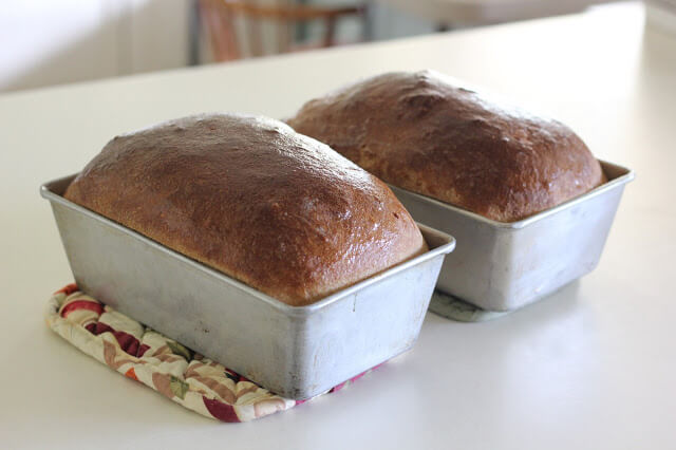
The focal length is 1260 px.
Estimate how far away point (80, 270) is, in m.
0.85
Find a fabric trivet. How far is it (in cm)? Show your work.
Location: (160, 360)
Endpoints: (49, 306), (289, 408)
Size in pixels = sqrt((289 - 49)**2 + (408 - 306)**2) = 261 px
Physical size ~ 16.3 cm
Distance = focal length * physical size / size in pixels = 1260 * 16.3 / 261 = 78.7 cm
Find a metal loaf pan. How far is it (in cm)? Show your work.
Location: (249, 310)
Endpoints: (72, 265), (414, 341)
Size in pixels = sqrt((414 - 72)**2 + (341 - 265)**2) = 350 px
Physical size ~ 21.0 cm
Distance = focal length * physical size / size in pixels = 1260 * 21.0 / 350 = 75.6 cm
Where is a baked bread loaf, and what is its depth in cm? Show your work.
Location: (251, 203)
Endpoints: (90, 165), (426, 247)
Size in pixels = sqrt((426 - 90)**2 + (247 - 165)**2) = 346 px
Physical size ~ 21.0 cm
Distance = focal length * physical size / size in pixels = 1260 * 21.0 / 346 = 76.5 cm
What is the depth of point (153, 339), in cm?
80.5
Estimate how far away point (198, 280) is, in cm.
74.6
